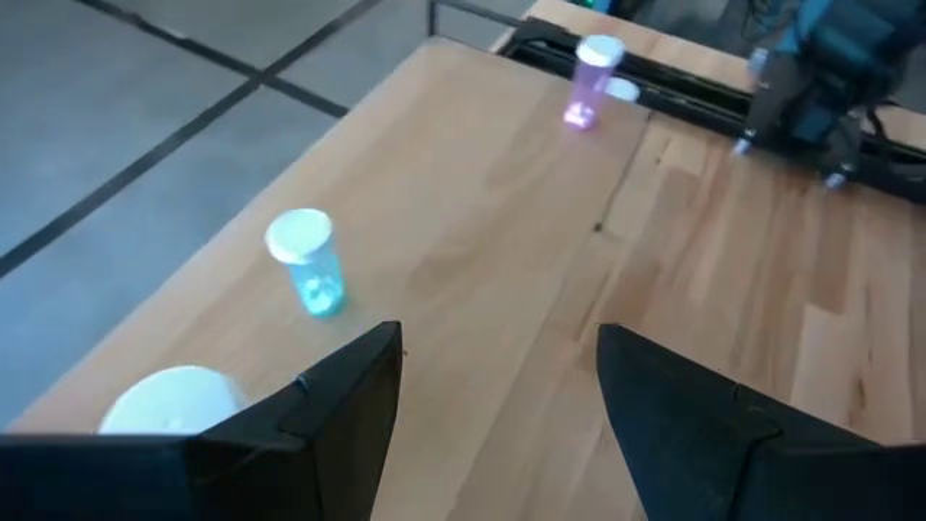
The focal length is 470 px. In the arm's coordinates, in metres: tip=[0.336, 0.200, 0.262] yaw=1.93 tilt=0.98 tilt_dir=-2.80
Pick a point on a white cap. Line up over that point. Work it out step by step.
White cap: at (297, 233)
Going straight down, the gripper lands at: (481, 472)
Gap right in the picture ≈ -0.083 m
Gap up in the picture ≈ 0.083 m
Picture right, in the arm's axes = (cos(yaw), sin(yaw)) = (cos(1.93), sin(1.93)) = (-0.352, 0.936)
Picture up, in the arm's axes = (-sin(yaw), cos(yaw)) = (-0.936, -0.352)
Move = gap right × picture right + gap up × picture up = -0.083 × (-0.352, 0.936) + 0.083 × (-0.936, -0.352) = (-0.048, -0.107) m
Target = tip + move = (0.336, 0.200) + (-0.048, -0.107) = (0.288, 0.093) m
Distance to move = √((-0.048)² + (-0.107)²) = 0.117 m
Lined up already (within 0.02 m)? 0.117 ≥ 0.02, so no
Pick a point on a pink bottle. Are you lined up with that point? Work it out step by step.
Pink bottle: at (599, 51)
Going straight down, the gripper lands at: (481, 472)
Gap right in the picture ≈ 0.079 m
Gap up in the picture ≈ 0.245 m
Picture right, in the arm's axes = (cos(yaw), sin(yaw)) = (cos(1.93), sin(1.93)) = (-0.352, 0.936)
Picture up, in the arm's axes = (-sin(yaw), cos(yaw)) = (-0.936, -0.352)
Move = gap right × picture right + gap up × picture up = 0.079 × (-0.352, 0.936) + 0.245 × (-0.936, -0.352) = (-0.257, -0.012) m
Target = tip + move = (0.336, 0.200) + (-0.257, -0.012) = (0.079, 0.188) m
Distance to move = √((-0.257)² + (-0.012)²) = 0.257 m
Lined up (within 0.02 m)? 0.257 ≥ 0.02, so no
